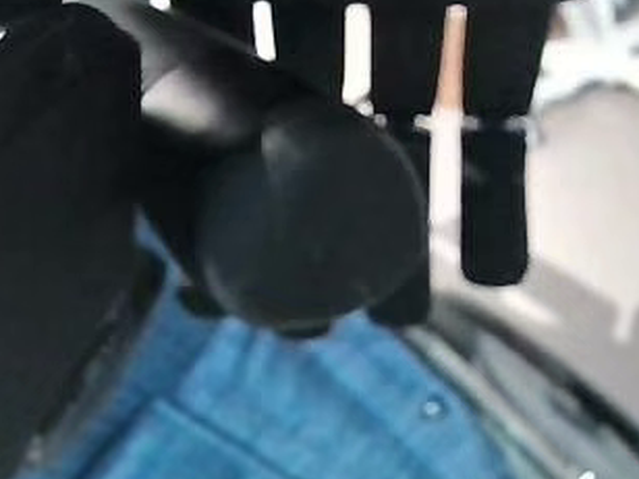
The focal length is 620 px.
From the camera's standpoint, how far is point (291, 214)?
0.235ft

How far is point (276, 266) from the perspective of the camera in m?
0.073

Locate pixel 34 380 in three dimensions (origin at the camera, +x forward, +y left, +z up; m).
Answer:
(0.075, 0.034, -0.016)

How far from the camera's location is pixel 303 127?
7.1 centimetres

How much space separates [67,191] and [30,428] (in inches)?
1.20

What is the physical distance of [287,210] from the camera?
0.234 feet

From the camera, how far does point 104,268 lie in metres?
0.078

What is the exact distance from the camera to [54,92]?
63 mm

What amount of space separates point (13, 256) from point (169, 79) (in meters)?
0.027

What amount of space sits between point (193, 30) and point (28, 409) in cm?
5.1

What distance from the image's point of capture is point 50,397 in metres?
0.079

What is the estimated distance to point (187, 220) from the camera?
0.242 feet

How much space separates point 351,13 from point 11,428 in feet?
0.238

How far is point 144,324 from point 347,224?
0.117ft

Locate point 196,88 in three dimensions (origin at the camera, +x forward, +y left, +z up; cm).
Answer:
(7.6, 1.5, 1.9)

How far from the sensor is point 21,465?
79mm

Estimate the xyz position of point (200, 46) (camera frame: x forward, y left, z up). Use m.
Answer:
(0.080, 0.015, 0.025)

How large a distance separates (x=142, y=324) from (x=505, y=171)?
0.272 ft
